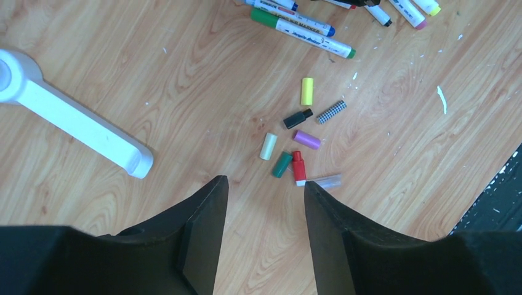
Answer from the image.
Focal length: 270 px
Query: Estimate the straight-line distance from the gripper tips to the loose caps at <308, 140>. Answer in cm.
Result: Approximately 16.6cm.
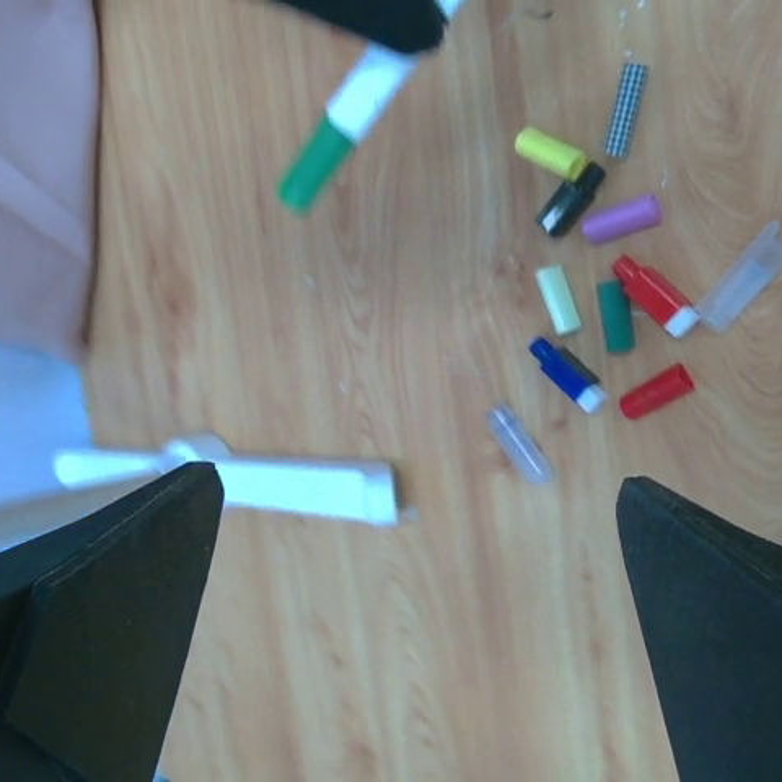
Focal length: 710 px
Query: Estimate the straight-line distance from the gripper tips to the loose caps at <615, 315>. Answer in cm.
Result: Approximately 17.9cm.
